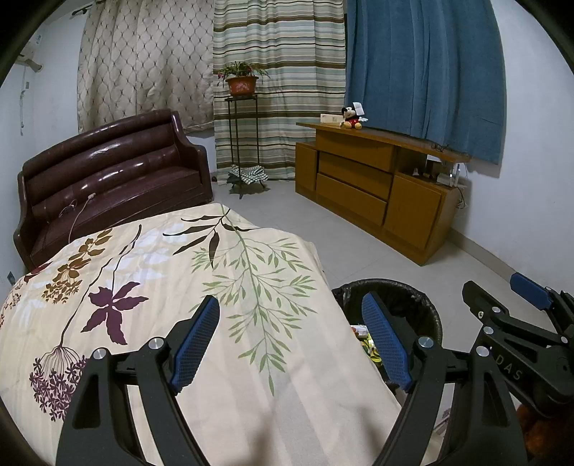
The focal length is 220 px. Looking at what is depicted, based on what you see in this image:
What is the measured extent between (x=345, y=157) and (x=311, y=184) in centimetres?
47.9

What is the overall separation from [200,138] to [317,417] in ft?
8.519

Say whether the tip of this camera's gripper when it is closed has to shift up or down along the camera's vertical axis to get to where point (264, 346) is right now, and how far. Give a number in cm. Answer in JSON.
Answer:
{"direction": "down", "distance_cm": 8.0}

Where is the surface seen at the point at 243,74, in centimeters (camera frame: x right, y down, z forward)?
(-40.5, -144.9, 148.1)

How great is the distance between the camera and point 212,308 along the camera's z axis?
0.103m

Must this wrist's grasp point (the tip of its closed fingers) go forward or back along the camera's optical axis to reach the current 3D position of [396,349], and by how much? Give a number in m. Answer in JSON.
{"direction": "back", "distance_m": 0.060}

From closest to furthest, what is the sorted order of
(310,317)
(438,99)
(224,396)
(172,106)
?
1. (224,396)
2. (310,317)
3. (438,99)
4. (172,106)

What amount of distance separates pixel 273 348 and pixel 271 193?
197.3 centimetres

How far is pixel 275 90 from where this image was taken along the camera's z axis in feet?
5.982

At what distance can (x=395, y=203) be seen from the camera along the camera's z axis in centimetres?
120.4

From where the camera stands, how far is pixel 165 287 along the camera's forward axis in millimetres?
286

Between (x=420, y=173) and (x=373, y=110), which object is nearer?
(x=420, y=173)

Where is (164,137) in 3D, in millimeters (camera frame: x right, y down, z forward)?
(-1274, -1047, 1793)

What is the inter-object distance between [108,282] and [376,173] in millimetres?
1381

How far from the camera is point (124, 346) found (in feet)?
0.631

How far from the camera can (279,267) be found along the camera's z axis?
0.326m

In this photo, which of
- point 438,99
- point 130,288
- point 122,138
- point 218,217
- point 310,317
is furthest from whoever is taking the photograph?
point 122,138

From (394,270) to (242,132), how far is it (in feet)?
6.034

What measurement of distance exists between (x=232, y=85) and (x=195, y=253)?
181.2 centimetres

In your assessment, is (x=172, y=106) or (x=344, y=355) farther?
(x=172, y=106)

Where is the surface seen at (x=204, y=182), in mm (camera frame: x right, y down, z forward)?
(-763, -520, 1803)

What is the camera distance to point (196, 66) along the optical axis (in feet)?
5.392

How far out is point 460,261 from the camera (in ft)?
3.988

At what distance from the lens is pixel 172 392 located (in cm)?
5.1

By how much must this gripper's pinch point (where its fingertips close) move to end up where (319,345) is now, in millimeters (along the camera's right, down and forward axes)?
(32, 79, 89)

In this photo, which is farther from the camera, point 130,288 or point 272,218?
point 272,218

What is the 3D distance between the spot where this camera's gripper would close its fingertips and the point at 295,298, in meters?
0.150
